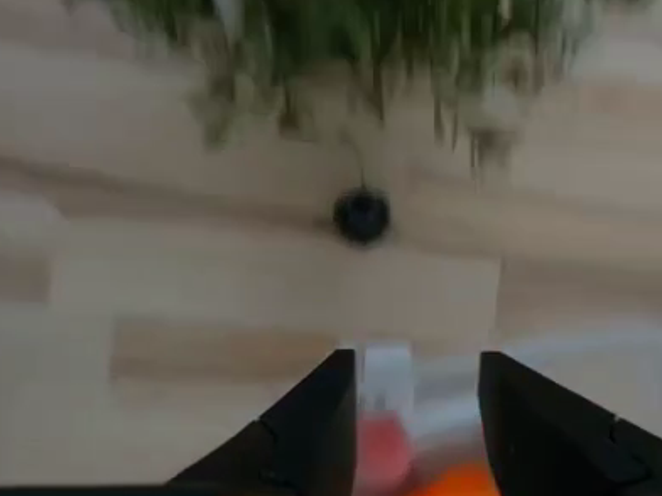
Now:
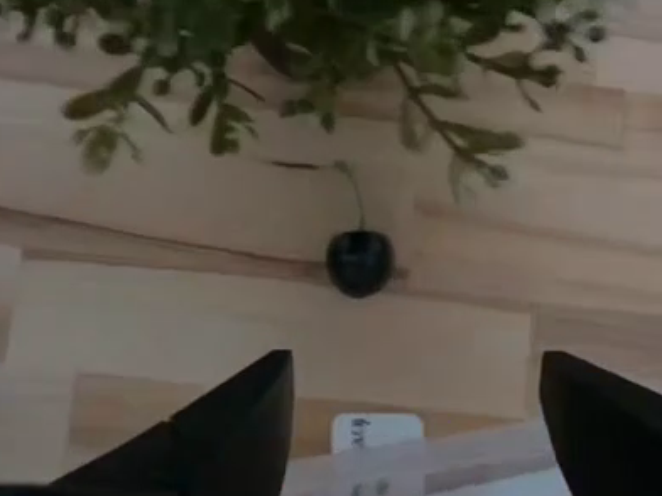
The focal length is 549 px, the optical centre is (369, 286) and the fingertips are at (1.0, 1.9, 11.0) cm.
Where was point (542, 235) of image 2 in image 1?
[510, 195]
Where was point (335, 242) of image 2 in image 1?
[341, 202]
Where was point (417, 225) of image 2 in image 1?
[411, 188]
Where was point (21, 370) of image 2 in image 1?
[61, 312]
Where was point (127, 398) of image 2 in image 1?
[164, 335]
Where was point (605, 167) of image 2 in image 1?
[564, 140]
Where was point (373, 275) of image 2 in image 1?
[374, 229]
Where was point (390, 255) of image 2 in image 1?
[388, 213]
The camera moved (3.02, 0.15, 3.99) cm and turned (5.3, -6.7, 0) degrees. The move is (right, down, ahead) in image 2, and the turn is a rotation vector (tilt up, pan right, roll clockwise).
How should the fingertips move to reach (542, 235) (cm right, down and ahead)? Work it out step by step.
Match in image 1: (510, 195)
Lens distortion: small
Without the rotation = (510, 195) rotated by (-5.3, 6.7, 0) degrees = (579, 244)
Disparity in x = 579 − 542 = 37 px
Pixels from centre = 579 − 369 = 210 px
Depth = (focal length × move right − pixels from centre × move ahead) / disparity = (549 × 3.02 − 210 × 3.99) / 37 = (1657.98 − 837.9) / 37 = 820.08 / 37 = 22.2 cm
Right of the camera = (x − centre x) × depth / focal length = (542 − 369) × 22.2 / 549 = 7.0 cm
Down from the camera = (y − centre y) × depth / focal length = (235 − 286) × 22.2 / 549 = -2.1 cm
From the fingertips = (right, down, depth) − fingertips = (7.0, -2.1, 22.2) − (1.0, 1.9, 11.0) = (6.0, -4.0, 11.2) cm
Between the fingers? no
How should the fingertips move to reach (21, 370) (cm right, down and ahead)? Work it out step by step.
Match in image 1: (61, 312)
Lens distortion: small
Without the rotation = (61, 312) rotated by (-5.3, 6.7, 0) degrees = (138, 360)
Disparity in x = 138 − 21 = 117 px
Pixels from centre = 138 − 369 = -231 px
Depth = (focal length × move right − pixels from centre × move ahead) / disparity = (549 × 3.02 − (-231) × 3.99) / 117 = (1657.98 − (-921.69)) / 117 = 2579.67 / 117 = 22.0 cm
Right of the camera ≈ -14.1 cm
Down from the camera ≈ 3.4 cm
From the fingertips = (right, down, depth) − fingertips = (-14.1, 3.4, 22.0) − (1.0, 1.9, 11.0) = (-15.1, 1.5, 11.0) cm
Between the fingers? no
